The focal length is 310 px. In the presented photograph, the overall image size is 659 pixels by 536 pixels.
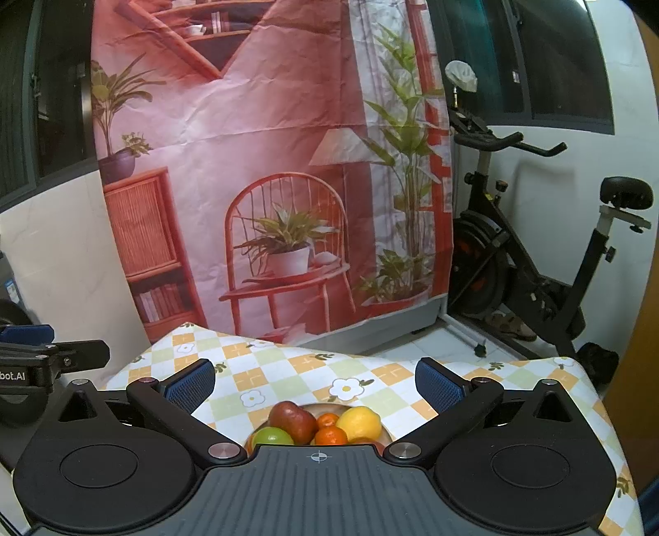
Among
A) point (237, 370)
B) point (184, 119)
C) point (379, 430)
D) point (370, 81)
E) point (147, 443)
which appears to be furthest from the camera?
point (370, 81)

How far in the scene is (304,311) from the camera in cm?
108.1

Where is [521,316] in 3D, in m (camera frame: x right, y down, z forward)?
(0.861, 0.117, 1.074)

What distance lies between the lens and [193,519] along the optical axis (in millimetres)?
37

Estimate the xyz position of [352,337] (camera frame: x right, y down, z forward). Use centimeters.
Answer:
(14.5, 19.4, 120.5)

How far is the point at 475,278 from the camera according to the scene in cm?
123.6

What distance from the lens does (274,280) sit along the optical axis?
1.000 m

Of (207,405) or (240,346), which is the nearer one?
(207,405)

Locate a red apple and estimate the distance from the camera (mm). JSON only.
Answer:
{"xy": [293, 420], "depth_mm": 355}

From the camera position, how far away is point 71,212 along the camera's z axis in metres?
0.901

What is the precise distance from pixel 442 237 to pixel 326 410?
1006mm

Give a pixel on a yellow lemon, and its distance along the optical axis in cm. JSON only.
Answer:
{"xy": [359, 422], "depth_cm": 34.2}

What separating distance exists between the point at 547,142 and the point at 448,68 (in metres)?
0.681

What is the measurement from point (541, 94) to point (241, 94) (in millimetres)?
1329

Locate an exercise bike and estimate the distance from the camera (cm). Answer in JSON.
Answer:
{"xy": [532, 271], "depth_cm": 85.9}

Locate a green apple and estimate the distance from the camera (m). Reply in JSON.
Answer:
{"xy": [272, 436], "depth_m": 0.316}

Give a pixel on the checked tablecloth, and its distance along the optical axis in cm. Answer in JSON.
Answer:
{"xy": [288, 370], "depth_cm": 53.9}

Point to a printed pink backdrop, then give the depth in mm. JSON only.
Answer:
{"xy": [268, 164], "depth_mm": 860}

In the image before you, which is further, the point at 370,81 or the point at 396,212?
the point at 396,212

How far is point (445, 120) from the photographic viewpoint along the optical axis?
100.5 centimetres

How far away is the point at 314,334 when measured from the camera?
3.707 ft

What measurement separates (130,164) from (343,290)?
826 mm

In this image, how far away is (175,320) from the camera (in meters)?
0.906
